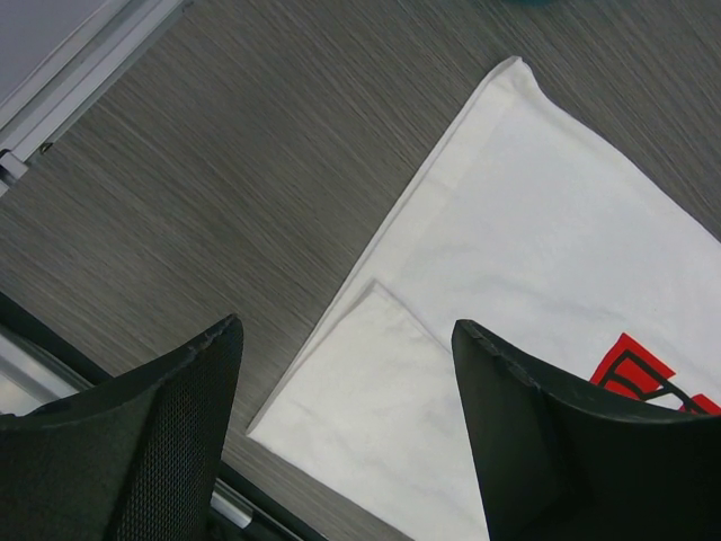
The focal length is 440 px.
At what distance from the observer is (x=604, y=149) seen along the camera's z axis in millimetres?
361

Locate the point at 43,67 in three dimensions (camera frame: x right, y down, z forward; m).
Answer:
(-0.211, -0.137, 0.290)

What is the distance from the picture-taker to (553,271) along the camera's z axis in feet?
1.18

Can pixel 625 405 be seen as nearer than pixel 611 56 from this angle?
Yes

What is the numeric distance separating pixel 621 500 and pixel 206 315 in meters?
0.29

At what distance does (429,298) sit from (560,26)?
0.24 m

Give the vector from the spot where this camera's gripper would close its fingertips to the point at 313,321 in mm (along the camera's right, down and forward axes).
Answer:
(-32, 18, 179)

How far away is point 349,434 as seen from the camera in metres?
0.34

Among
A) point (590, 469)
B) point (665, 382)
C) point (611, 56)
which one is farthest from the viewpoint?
point (665, 382)

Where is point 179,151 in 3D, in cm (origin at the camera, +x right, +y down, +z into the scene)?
(-12.5, -8.3, 30.2)

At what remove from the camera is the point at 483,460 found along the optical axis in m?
0.12

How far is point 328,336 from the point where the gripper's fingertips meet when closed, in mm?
185

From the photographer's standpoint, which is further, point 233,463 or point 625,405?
point 233,463

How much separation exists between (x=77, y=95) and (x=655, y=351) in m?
0.49

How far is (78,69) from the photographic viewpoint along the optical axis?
293 mm

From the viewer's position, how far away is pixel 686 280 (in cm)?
38.5

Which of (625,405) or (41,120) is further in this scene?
(41,120)

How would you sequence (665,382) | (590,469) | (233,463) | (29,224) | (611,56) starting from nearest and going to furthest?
(590,469) < (29,224) < (233,463) < (611,56) < (665,382)

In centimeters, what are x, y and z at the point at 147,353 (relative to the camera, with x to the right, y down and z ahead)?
(-15.0, 5.6, 30.8)

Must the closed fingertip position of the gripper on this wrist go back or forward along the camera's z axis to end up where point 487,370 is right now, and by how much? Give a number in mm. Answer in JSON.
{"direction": "back", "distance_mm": 38}

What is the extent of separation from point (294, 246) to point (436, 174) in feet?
0.40

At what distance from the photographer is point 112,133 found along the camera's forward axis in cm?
29.4

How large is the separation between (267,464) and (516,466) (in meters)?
0.28

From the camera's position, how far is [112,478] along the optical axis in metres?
0.07

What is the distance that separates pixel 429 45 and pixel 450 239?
0.479 ft

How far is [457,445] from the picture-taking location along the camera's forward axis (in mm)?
356

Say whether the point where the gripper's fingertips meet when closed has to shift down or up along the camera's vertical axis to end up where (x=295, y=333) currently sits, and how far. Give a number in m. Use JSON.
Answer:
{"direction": "down", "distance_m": 0.026}
